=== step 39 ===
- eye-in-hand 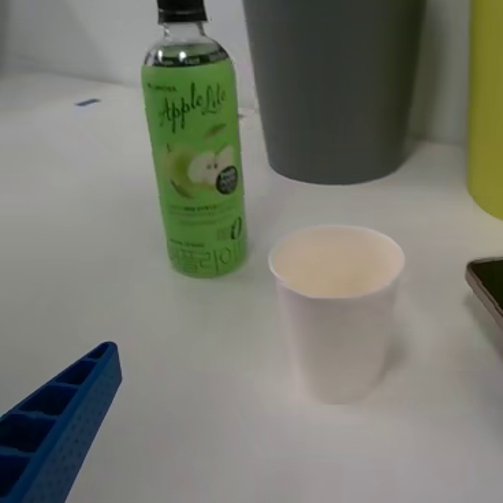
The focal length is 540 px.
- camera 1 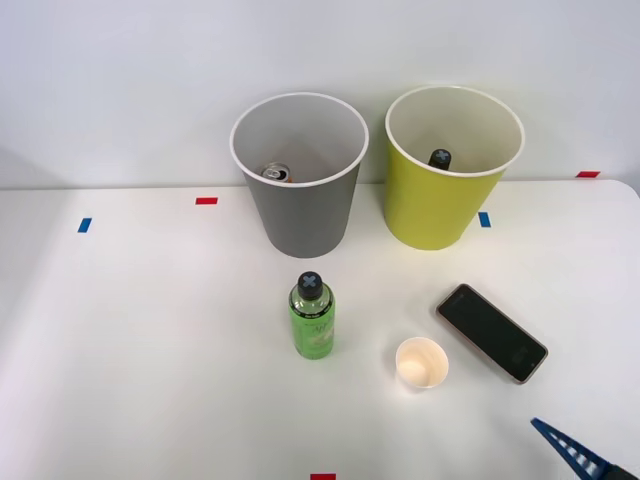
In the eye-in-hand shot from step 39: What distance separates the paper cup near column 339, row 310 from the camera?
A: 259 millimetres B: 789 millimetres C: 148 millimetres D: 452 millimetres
A: 259 millimetres

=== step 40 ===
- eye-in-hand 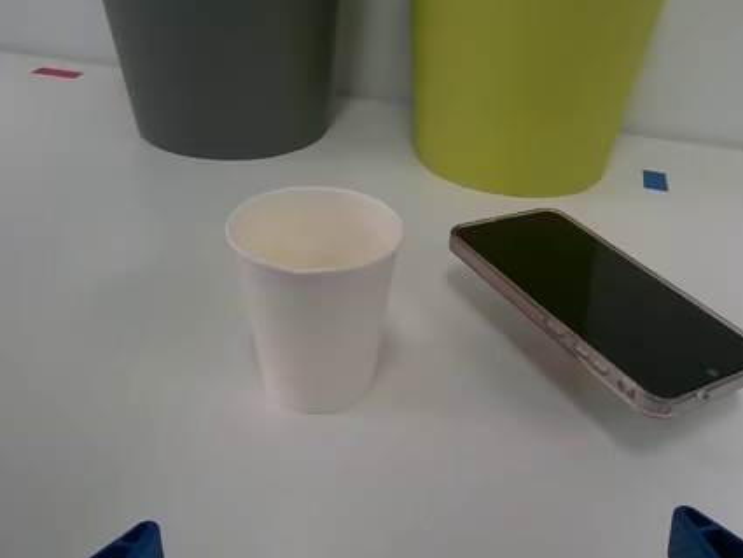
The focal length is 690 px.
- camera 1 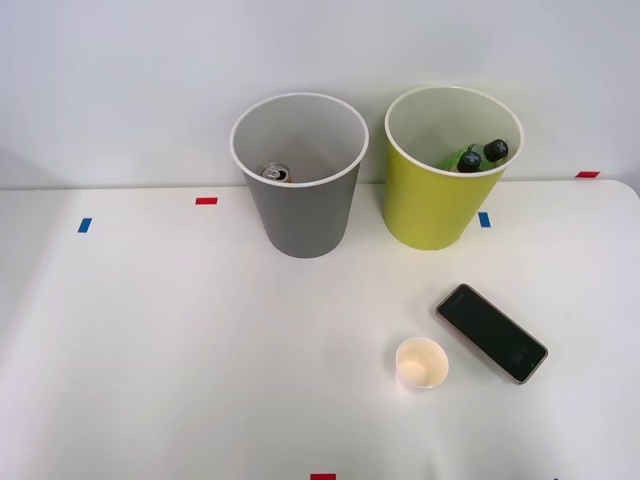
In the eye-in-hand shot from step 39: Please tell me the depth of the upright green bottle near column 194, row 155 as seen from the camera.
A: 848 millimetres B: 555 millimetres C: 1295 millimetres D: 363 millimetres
D: 363 millimetres

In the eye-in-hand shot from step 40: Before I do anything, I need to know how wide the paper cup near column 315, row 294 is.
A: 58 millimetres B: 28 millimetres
A: 58 millimetres

